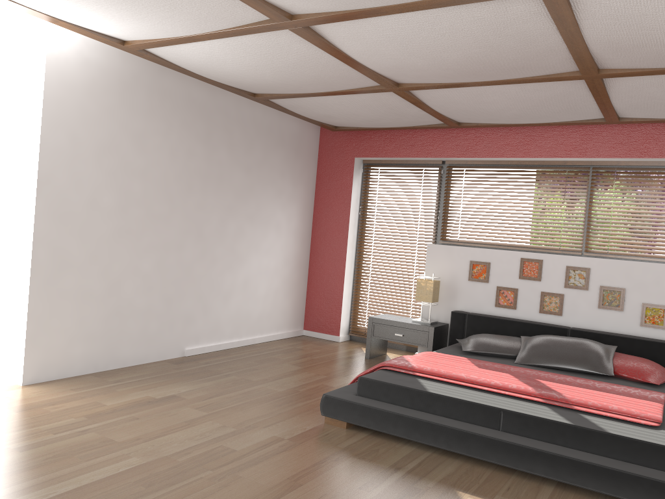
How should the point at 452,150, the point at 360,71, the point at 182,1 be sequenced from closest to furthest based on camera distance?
the point at 182,1, the point at 360,71, the point at 452,150

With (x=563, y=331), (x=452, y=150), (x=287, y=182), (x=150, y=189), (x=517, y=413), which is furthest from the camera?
(x=287, y=182)

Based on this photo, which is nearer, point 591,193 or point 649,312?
point 649,312

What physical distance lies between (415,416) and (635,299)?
2.70 meters

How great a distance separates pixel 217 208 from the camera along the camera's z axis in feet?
17.7

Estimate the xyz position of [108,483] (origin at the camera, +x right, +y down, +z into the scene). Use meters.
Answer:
(-1.01, 1.05, 2.59)

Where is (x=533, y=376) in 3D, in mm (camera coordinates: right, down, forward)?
(1404, 887, 4023)

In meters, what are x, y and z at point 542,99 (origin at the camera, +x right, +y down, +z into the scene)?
(1.56, -1.12, 4.28)

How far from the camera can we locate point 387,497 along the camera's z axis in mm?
2693

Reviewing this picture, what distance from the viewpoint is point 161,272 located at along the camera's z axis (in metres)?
4.88

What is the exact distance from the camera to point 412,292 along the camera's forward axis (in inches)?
251

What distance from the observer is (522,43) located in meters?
3.18

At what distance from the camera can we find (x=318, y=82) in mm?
4332

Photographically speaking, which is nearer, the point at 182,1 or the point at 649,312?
the point at 182,1

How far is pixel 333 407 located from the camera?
362cm

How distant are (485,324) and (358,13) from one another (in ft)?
11.0

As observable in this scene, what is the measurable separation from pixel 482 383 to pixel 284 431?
127 cm

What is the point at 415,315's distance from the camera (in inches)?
247

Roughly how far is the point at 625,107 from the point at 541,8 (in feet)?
6.60

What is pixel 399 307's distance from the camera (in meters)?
6.39

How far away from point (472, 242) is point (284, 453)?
352cm

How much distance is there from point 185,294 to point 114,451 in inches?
90.0

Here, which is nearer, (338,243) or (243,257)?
(243,257)
